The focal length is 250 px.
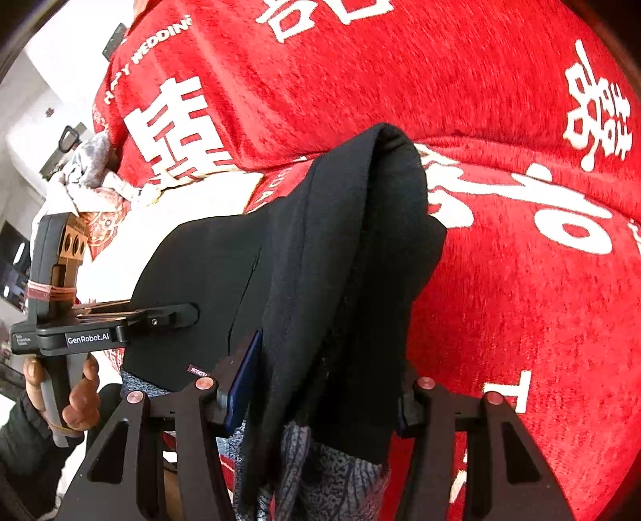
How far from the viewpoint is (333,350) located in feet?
0.288

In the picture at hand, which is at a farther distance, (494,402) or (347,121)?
(347,121)

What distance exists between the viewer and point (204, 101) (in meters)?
0.392

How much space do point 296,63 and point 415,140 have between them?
0.218 m

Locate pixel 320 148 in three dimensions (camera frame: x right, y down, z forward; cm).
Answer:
(0.9, -21.8, 39.7)

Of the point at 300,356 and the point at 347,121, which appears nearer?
the point at 300,356

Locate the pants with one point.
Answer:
(353, 261)

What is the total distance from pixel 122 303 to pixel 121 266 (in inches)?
15.99

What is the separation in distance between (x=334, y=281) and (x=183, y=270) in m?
0.178

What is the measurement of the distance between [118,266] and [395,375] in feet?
2.199

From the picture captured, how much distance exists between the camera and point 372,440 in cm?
8.2

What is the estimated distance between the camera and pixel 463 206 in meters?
0.229

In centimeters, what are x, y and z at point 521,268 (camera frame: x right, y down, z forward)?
(18.4, -0.4, 16.4)

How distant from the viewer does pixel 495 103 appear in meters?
0.196

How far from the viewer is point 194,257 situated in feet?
0.684

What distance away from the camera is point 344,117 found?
318 mm

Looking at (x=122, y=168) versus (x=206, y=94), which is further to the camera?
(x=122, y=168)

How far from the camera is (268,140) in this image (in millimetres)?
413
